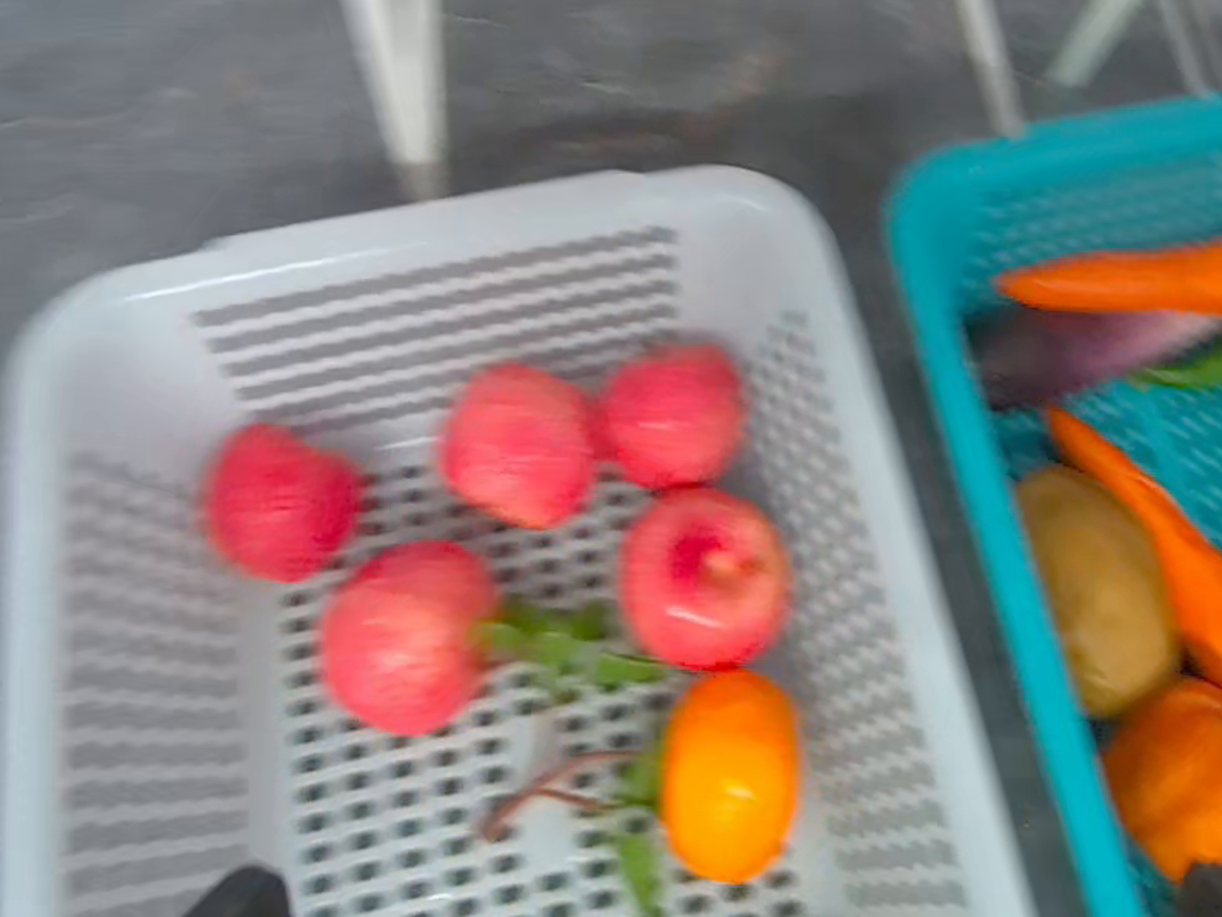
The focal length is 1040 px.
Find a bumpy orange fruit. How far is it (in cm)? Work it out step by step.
Pixel: (731, 739)
Edge pixels: (663, 770), (799, 781)
Size in the image = √((799 - 663)² + (781 - 770)²) = 136 px
True size ≈ 4.4 cm
Depth = focal length × true size / size in the image = 1040 × 4.4 / 136 = 33.6 cm
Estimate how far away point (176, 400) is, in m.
0.367
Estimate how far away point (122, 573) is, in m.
0.338
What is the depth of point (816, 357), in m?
0.354
